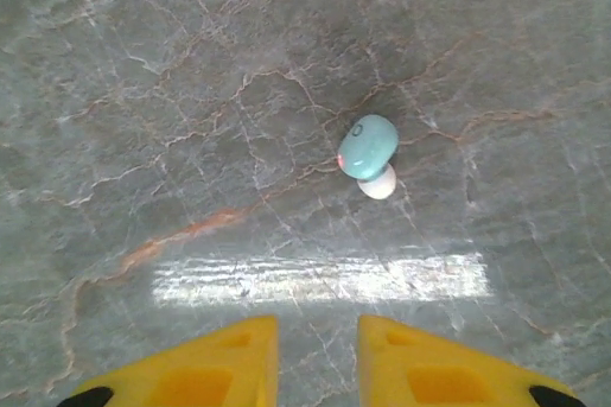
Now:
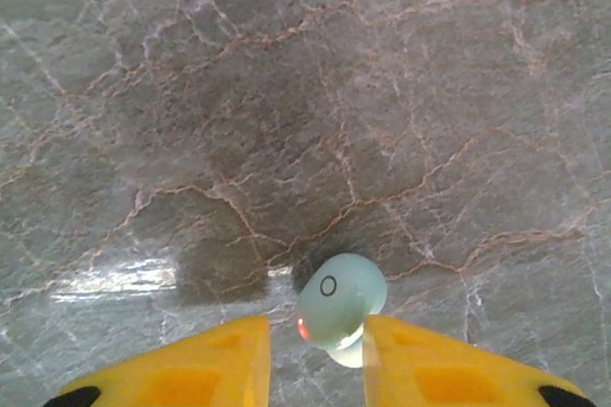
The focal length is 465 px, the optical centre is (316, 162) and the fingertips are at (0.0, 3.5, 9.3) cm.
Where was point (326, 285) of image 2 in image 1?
[356, 130]
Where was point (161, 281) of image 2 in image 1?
[255, 135]
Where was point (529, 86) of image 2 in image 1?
[500, 1]
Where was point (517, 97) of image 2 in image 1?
[491, 10]
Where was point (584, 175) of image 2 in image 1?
[550, 68]
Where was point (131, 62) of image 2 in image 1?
out of view
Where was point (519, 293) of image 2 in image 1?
[505, 161]
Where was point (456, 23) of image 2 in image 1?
out of view
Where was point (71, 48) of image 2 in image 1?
out of view
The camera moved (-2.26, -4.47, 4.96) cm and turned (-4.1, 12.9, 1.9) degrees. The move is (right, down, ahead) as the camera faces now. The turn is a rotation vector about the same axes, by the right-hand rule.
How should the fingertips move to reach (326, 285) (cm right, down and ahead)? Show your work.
In image 1: (356, 130)
Lens distortion: small
Without the rotation = (356, 130) rotated by (4.1, -12.9, -1.9) degrees = (249, 96)
Shift in y = 96 − 285 = -189 px
Pixels from centre = 96 − 162 = -66 px
Depth = (focal length × move down − pixels from centre × move ahead) / shift = (465 × (-4.47) − (-66) × 4.96) / (-189) = (-2078.55 − (-327.36)) / (-189) = -1751.19 / (-189) = 9.3 cm
Right of the camera = (x − centre x) × depth / focal length = (326 − 316) × 9.3 / 465 = 0.2 cm
Down from the camera = (y − centre y) × depth / focal length = (285 − 162) × 9.3 / 465 = 2.5 cm
From the fingertips = (right, down, depth) − fingertips = (0.2, 2.5, 9.3) − (0.0, 3.5, 9.3) = (0.2, -1.0, 0.0) cm
Would closing now pinch that exact spot? yes
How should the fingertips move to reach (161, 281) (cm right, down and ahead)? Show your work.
In image 1: (255, 135)
Lens distortion: small
Without the rotation = (255, 135) rotated by (4.1, -12.9, -1.9) degrees = (141, 103)
Shift in y = 103 − 281 = -178 px
Pixels from centre = 103 − 162 = -59 px
Depth = (focal length × move down − pixels from centre × move ahead) / shift = (465 × (-4.47) − (-59) × 4.96) / (-178) = (-2078.55 − (-292.64)) / (-178) = -1785.91 / (-178) = 10.0 cm
Right of the camera = (x − centre x) × depth / focal length = (161 − 316) × 10.0 / 465 = -3.3 cm
Down from the camera = (y − centre y) × depth / focal length = (281 − 162) × 10.0 / 465 = 2.6 cm
From the fingertips = (right, down, depth) − fingertips = (-3.3, 2.6, 10.0) − (0.0, 3.5, 9.3) = (-3.3, -0.9, 0.7) cm
Would closing now pinch that exact spot? maybe
